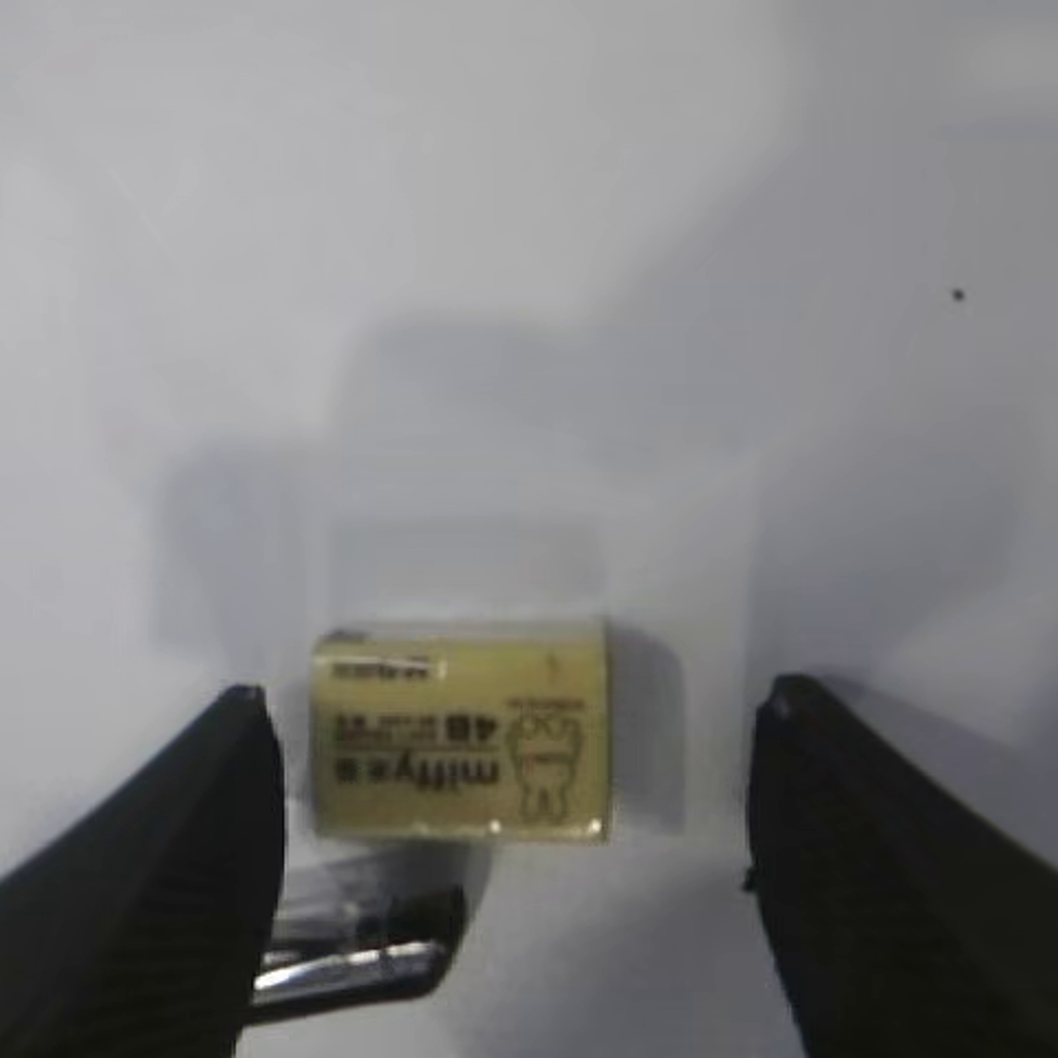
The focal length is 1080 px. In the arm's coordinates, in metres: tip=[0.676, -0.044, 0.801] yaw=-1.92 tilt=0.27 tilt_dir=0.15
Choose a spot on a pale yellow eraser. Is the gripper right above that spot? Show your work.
Pale yellow eraser: pixel (457, 732)
Spot straight below the gripper: (513, 713)
Gap right in the image ≈ -0.004 m
Gap up in the image ≈ 0.001 m
Image right, in the arm's axes = (cos(yaw), sin(yaw)) = (cos(-1.92), sin(-1.92)) = (-0.342, -0.940)
Image up, in the arm's axes = (-sin(yaw), cos(yaw)) = (0.940, -0.342)
Move = gap right × image right + gap up × image up = -0.004 × (-0.342, -0.940) + 0.001 × (0.940, -0.342) = (0.002, 0.003) m
New position = tip + move = (0.676, -0.044) + (0.002, 0.003) = (0.678, -0.041) m
Length of the move = √(0.002² + 0.003²) = 0.004 m
Lined up (within 0.02 m)? 0.004 < 0.02, so yes
